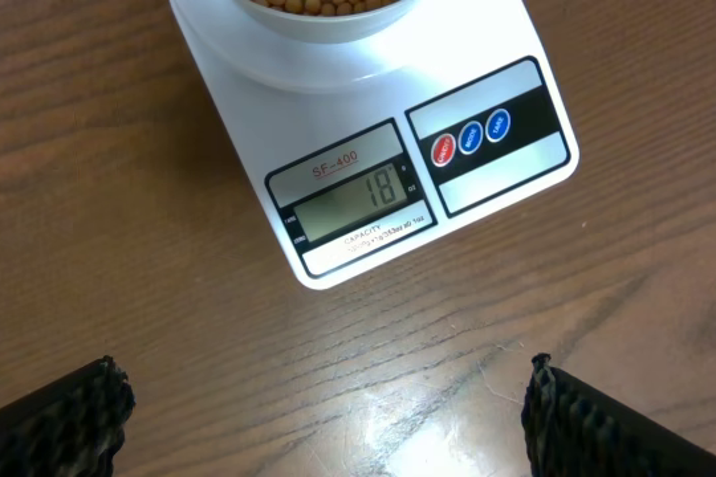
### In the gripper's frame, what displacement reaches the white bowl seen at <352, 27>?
right 0.008 meters, up 0.073 meters, forward 0.097 meters

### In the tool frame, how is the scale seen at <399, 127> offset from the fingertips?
right 0.033 meters, up 0.030 meters, forward 0.135 meters

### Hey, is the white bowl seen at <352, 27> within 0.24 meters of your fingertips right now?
yes

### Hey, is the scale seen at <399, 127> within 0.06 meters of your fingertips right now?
no

